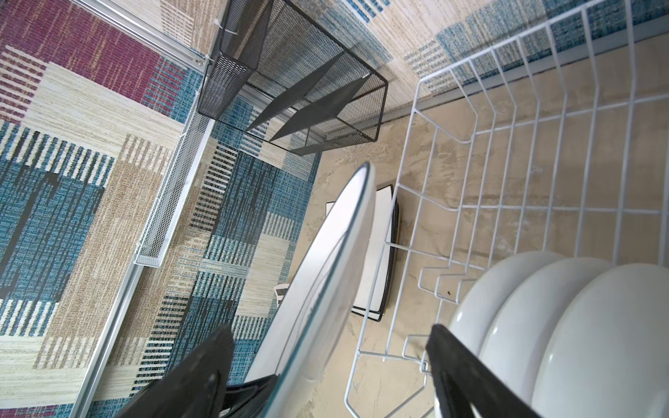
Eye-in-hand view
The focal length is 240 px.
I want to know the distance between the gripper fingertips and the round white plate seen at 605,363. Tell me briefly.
The gap is 159 mm.
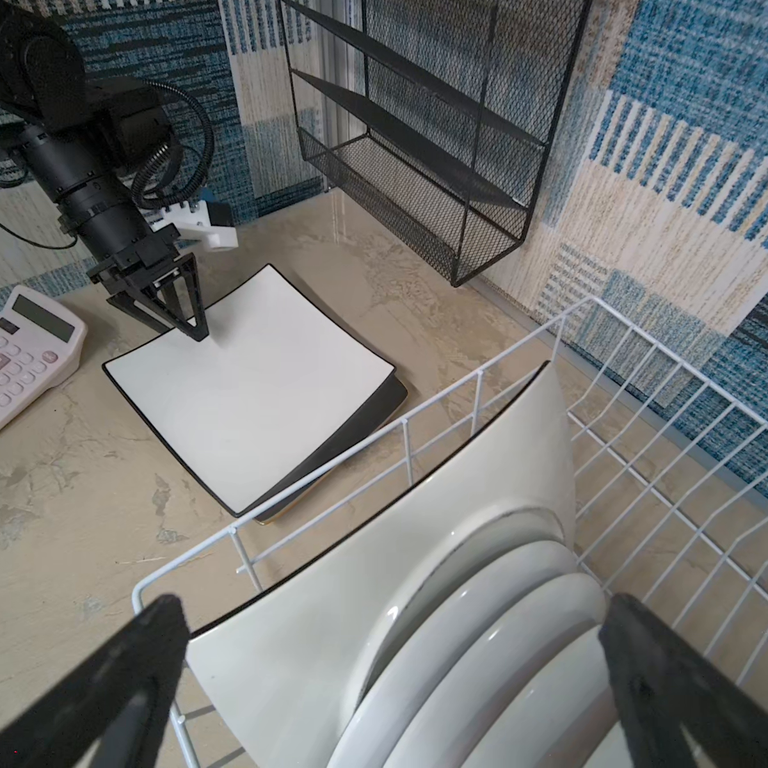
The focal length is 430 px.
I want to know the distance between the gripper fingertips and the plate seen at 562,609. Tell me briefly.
The gap is 153 mm.
